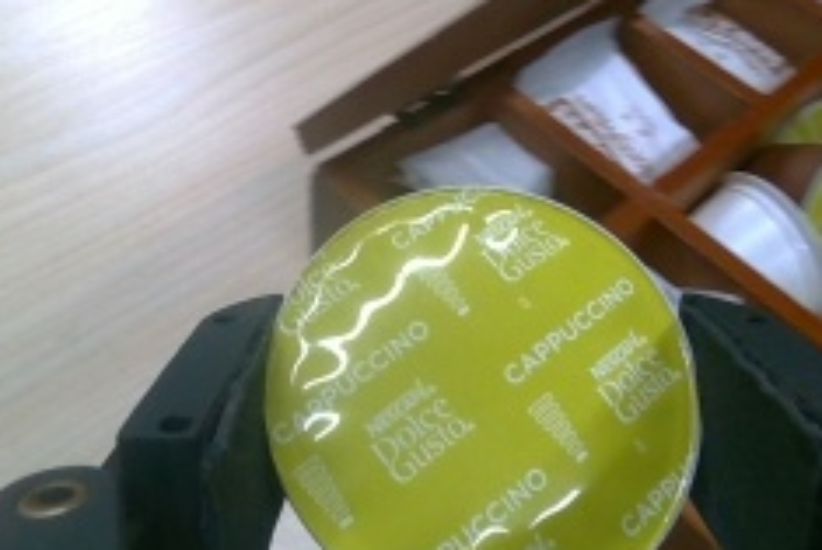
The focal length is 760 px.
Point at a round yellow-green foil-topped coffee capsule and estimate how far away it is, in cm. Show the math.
Position in the image: (484, 390)
Opposite edges: (267, 406), (694, 406)
Apparent size = 694 - 267 = 427 px
Actual size ≈ 4.6 cm
Depth = focal length · actual size / apparent size = 760 · 4.6 / 427 = 8.2 cm
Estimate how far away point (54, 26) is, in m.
0.300
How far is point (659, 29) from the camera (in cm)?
25.4
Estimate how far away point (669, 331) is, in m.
0.085
